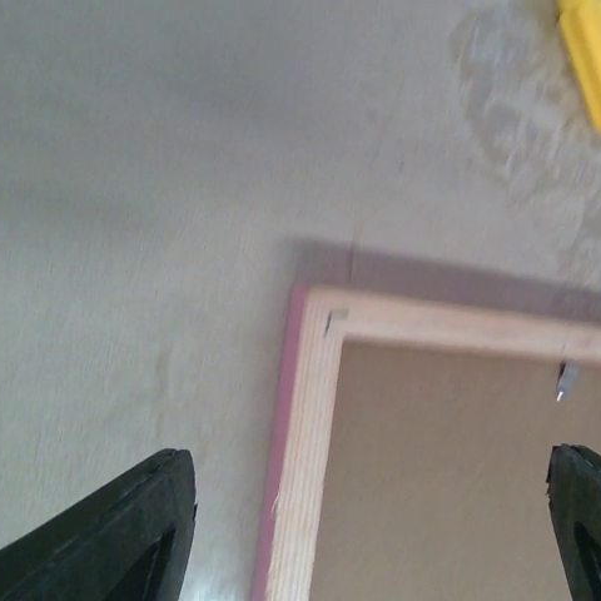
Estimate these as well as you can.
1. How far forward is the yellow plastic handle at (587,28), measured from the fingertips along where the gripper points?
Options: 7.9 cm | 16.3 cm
16.3 cm
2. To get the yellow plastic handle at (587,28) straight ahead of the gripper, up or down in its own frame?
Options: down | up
up
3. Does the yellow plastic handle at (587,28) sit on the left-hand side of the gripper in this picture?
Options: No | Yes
No
